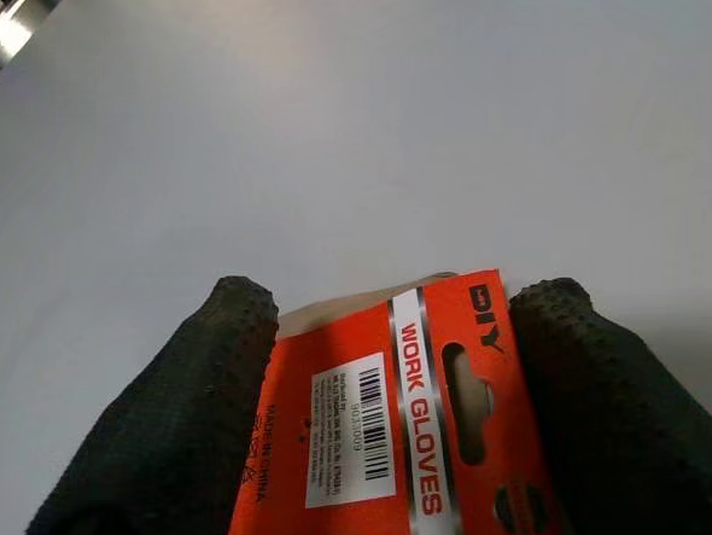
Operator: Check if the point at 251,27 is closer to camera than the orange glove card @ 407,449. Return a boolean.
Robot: false
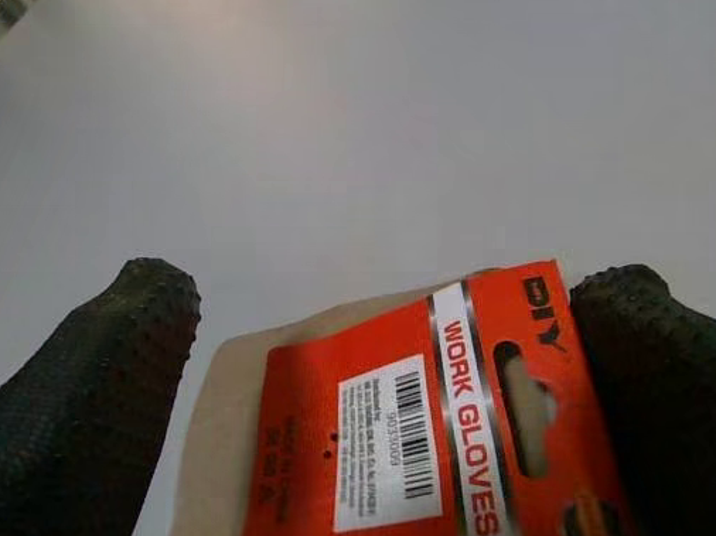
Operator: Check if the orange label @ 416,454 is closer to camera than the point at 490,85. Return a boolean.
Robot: true
